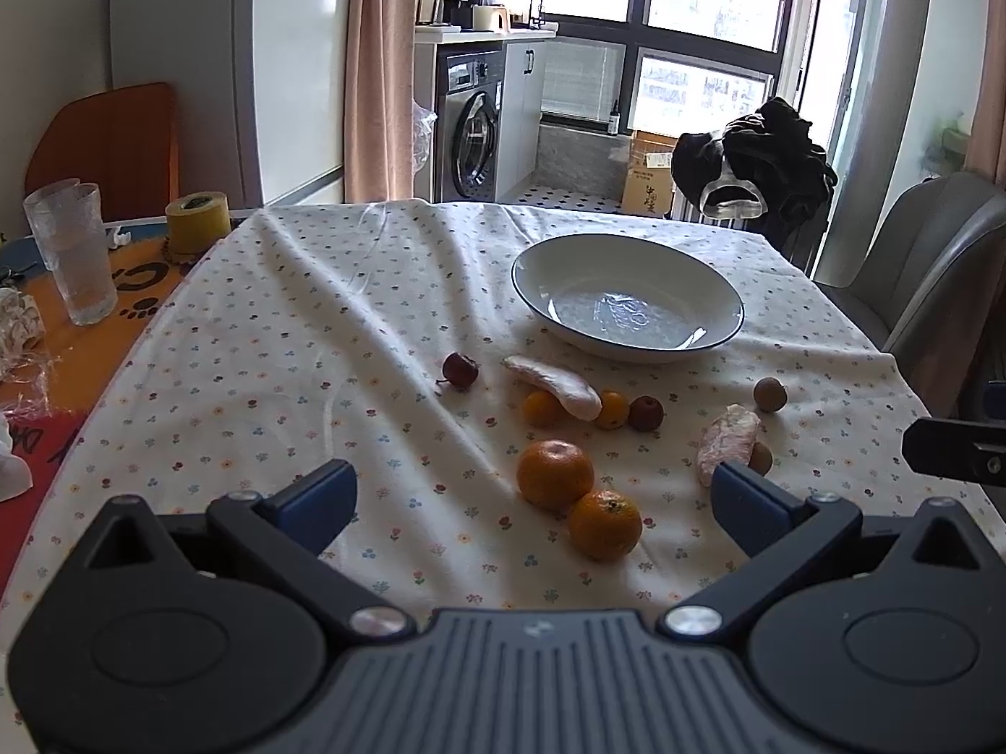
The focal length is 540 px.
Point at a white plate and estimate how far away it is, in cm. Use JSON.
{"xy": [628, 299], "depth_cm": 51.3}
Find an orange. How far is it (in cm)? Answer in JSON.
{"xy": [556, 472], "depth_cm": 29.0}
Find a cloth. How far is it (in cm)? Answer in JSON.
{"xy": [303, 345], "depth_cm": 40.9}
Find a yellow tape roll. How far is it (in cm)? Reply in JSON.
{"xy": [199, 217], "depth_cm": 52.1}
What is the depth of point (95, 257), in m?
0.387
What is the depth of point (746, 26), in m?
2.365
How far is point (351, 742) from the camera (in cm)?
3.9
